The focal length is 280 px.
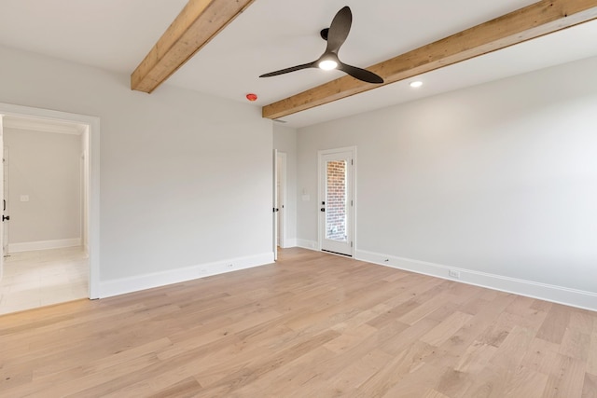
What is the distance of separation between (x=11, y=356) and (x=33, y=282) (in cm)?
238

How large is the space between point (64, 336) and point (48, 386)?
82cm

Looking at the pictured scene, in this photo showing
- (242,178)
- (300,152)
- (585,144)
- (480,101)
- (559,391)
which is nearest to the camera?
(559,391)

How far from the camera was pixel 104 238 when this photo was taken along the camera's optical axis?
356 cm

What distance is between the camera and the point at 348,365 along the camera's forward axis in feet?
7.19

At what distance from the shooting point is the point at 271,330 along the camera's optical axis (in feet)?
8.98

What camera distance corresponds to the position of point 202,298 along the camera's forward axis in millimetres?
3541

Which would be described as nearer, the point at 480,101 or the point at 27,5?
the point at 27,5

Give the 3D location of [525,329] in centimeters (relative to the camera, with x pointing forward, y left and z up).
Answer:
(277, -225, -129)

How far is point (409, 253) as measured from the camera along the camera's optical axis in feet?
15.7

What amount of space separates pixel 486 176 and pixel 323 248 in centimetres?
344

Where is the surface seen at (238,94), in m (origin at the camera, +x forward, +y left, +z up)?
(4.46, 0.96, 1.66)

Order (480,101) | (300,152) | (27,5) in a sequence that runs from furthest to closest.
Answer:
(300,152)
(480,101)
(27,5)

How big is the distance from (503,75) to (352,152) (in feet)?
8.60

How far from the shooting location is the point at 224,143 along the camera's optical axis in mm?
4664

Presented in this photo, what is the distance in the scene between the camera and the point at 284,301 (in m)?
3.45

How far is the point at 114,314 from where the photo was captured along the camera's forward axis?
3.07 metres

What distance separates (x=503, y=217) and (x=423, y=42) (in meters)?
2.58

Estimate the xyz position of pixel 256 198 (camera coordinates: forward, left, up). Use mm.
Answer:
(5102, 756, 17)

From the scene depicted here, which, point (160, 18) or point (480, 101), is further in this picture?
point (480, 101)

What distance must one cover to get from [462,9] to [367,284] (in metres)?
3.35

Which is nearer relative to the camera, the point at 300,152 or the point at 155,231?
the point at 155,231

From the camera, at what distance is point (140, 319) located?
2965 millimetres
